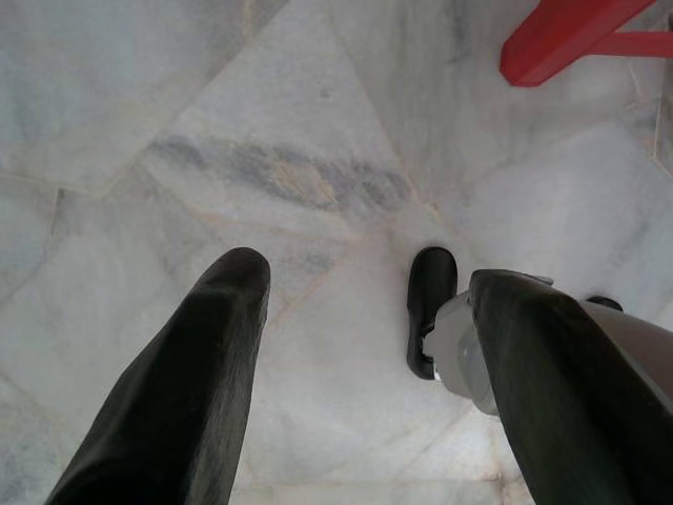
The picture puts the point at x=532, y=75 at a depth of 58.5 centimeters.
Measured from the camera, the point at x=545, y=147 is 62.7 centimeters away.
In this photo, of the point at x=188, y=316 and the point at x=153, y=104, the more distant one is the point at x=153, y=104.
